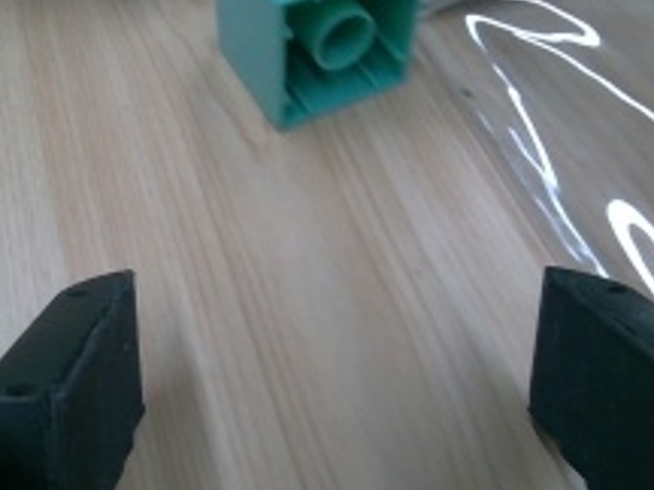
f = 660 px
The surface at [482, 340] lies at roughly 11.3 cm from the camera.
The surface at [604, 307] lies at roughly 7.8 cm from the camera.
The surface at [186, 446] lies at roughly 10.0 cm from the camera.
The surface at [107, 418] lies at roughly 7.2 cm from the camera.
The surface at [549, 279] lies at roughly 8.7 cm from the camera.
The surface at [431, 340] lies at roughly 11.3 cm from the camera.
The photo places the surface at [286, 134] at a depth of 13.6 cm.
